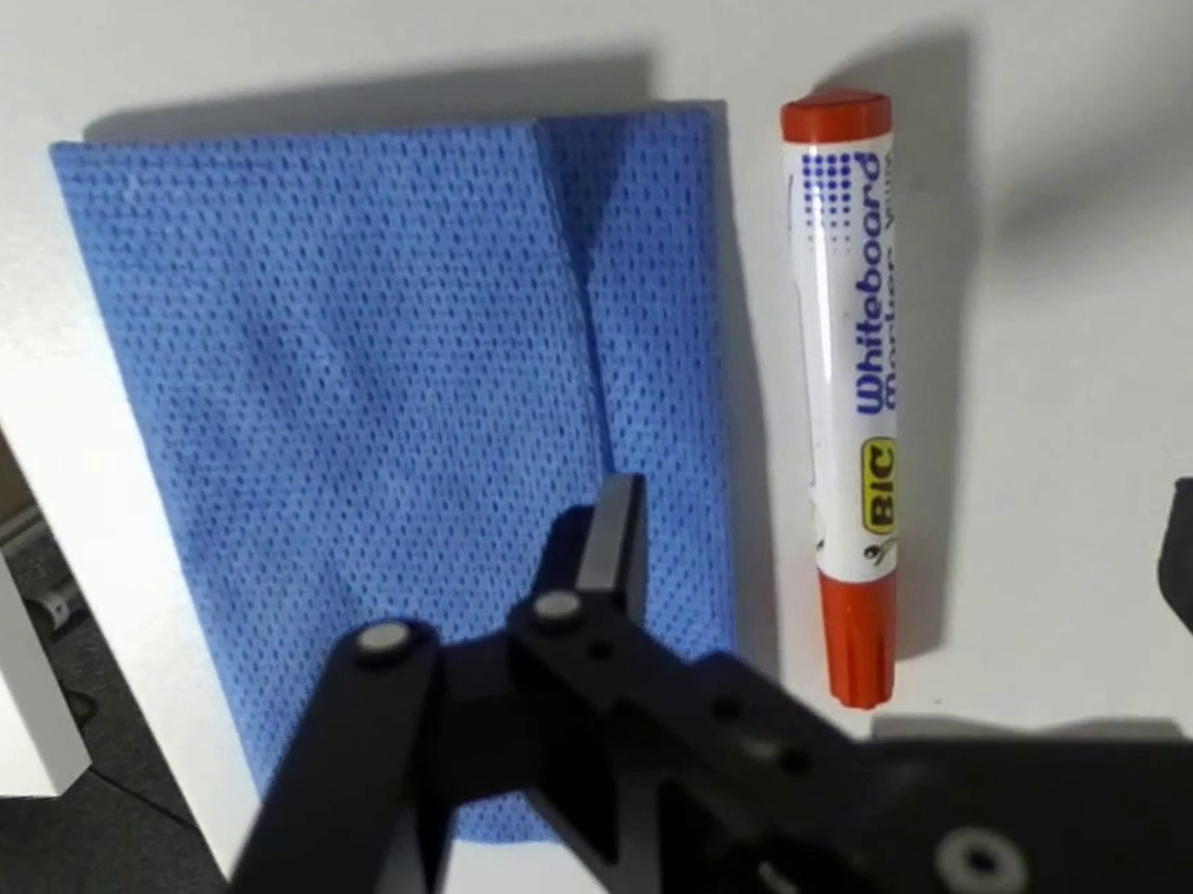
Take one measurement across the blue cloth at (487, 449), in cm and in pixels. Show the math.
Physical size ≈ 13.0 cm
Edge pixels: (153, 468), (722, 437)
Apparent size = √((722 - 153)² + (468 - 437)²) = 570 px
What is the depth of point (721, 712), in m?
0.09
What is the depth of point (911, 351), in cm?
21.4
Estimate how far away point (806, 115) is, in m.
0.18
